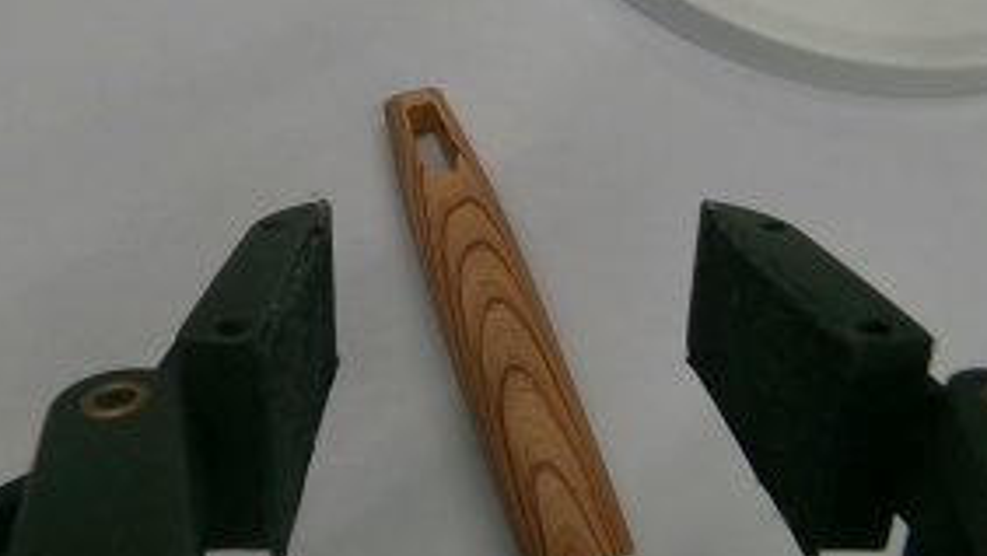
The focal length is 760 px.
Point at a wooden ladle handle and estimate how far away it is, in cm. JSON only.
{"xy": [505, 337], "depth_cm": 15.4}
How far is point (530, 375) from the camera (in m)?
0.15
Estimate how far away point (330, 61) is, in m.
0.21
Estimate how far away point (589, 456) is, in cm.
14.6
